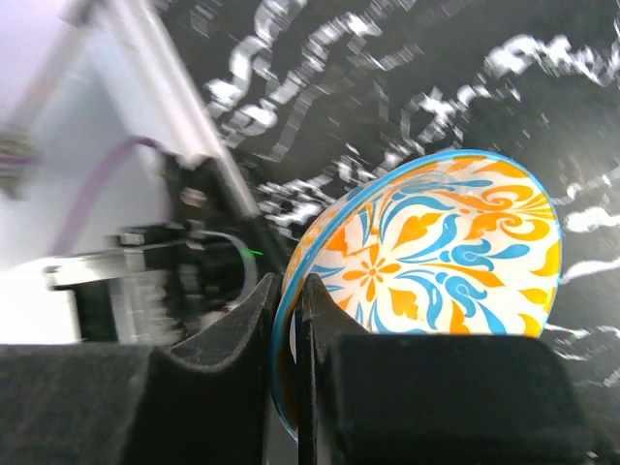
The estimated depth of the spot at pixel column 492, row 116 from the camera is 0.23 m.
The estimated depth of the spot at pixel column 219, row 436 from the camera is 0.06 m.
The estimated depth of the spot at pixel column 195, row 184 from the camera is 0.34 m.
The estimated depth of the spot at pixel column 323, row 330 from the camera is 0.09 m.
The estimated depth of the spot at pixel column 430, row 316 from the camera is 0.18 m.
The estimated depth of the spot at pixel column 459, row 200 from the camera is 0.17 m.
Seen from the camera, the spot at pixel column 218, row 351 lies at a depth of 0.08 m.
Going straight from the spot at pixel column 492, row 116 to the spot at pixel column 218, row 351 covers 0.23 m.
